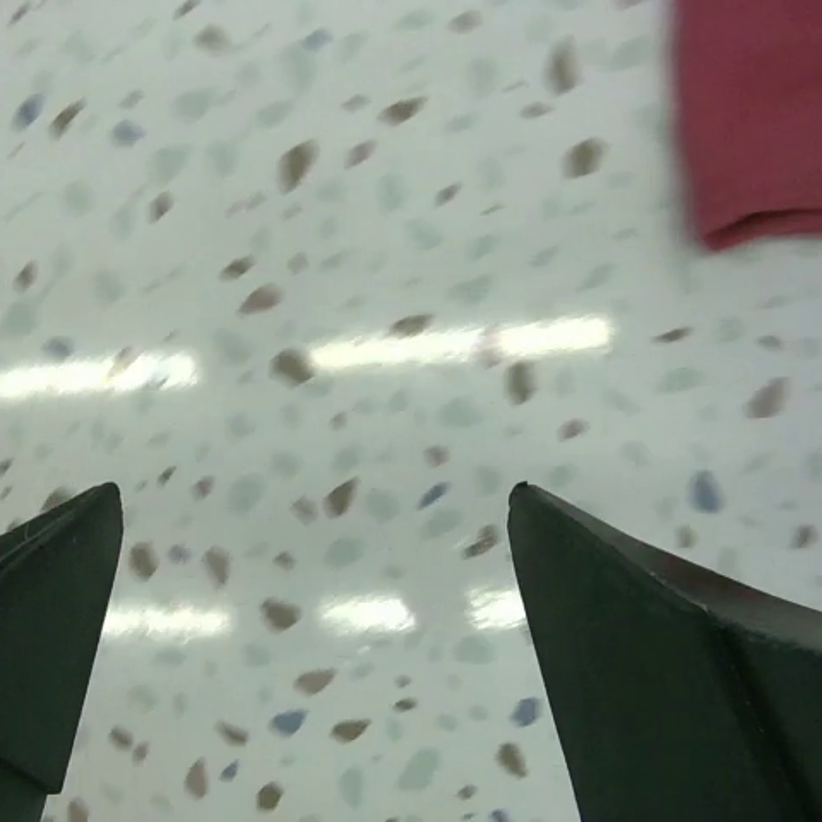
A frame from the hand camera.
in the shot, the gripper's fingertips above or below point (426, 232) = below
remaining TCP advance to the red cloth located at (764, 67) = 22.4 cm
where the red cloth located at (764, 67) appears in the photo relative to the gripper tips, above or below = above
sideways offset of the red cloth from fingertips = right 19.5 cm
